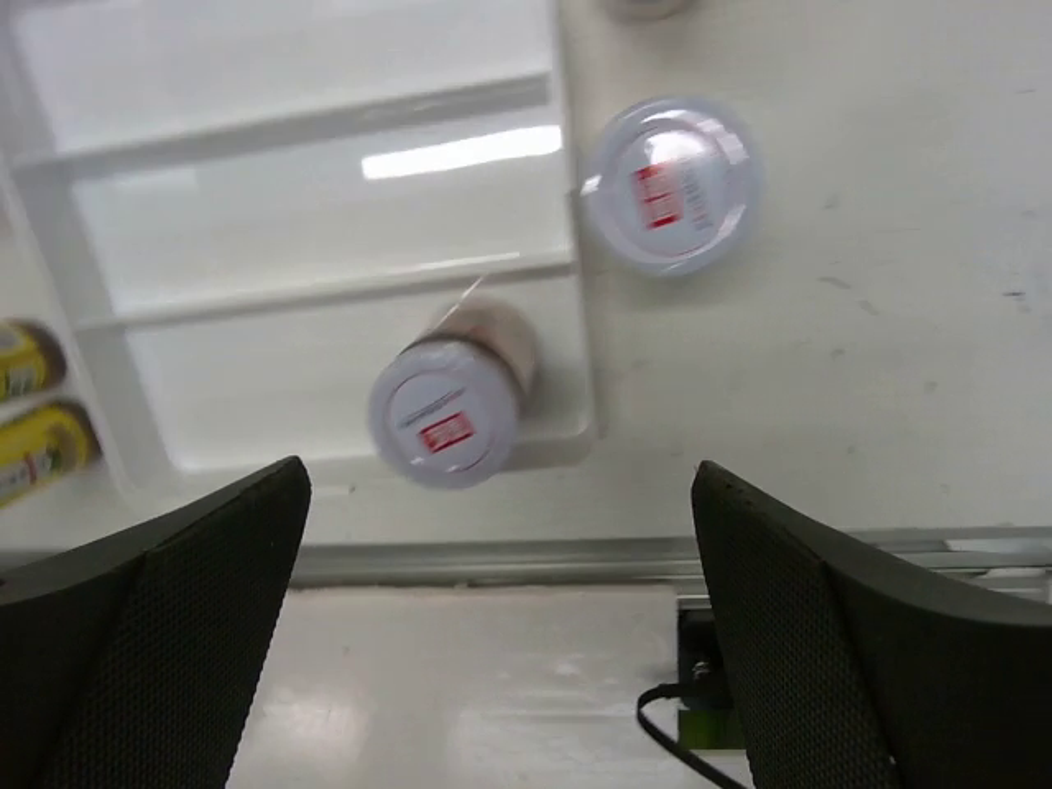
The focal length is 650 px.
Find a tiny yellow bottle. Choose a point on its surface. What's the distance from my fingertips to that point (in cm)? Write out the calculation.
Where the fingertips would meet: pixel (499, 476), depth ≈ 14.9 cm
Tiny yellow bottle: pixel (50, 442), depth ≈ 36.0 cm
Forward = object depth - fingertip depth = 36.0 - 14.9 = 21.1 cm
Right of the fingertips ≈ -26.3 cm
Down from the fingertips ≈ 0.5 cm
Distance = √(forward² + right² + down²) = √(21.1² + (-26.3)² + 0.5²) = 33.7 cm
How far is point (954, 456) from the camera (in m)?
0.338
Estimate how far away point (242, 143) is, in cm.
32.0
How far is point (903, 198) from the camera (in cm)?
29.9
